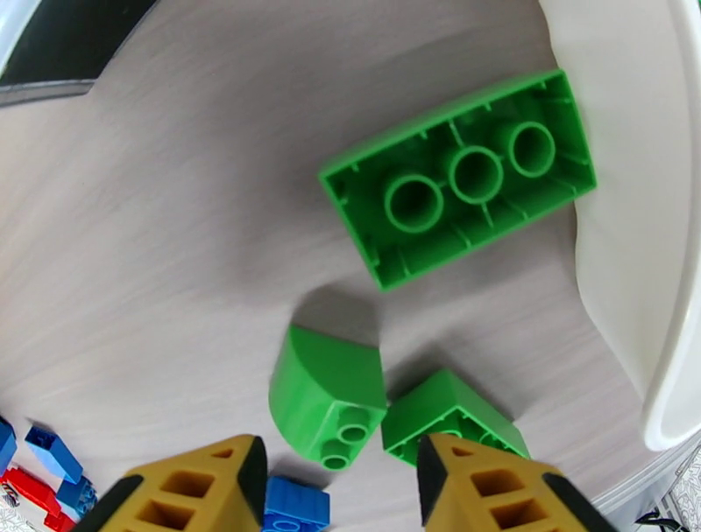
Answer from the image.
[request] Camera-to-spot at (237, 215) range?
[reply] 9.8 centimeters.
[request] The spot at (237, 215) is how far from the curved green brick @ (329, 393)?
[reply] 5.4 centimeters.
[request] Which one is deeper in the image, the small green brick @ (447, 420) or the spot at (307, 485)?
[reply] The spot at (307, 485).
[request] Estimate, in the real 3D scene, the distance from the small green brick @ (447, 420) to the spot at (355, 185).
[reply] 8.1 centimeters.
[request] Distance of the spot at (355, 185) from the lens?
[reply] 8.1 centimeters.
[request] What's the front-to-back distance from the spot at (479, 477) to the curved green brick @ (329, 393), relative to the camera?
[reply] 2.5 centimeters.
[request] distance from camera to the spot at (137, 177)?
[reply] 9.2 centimeters.
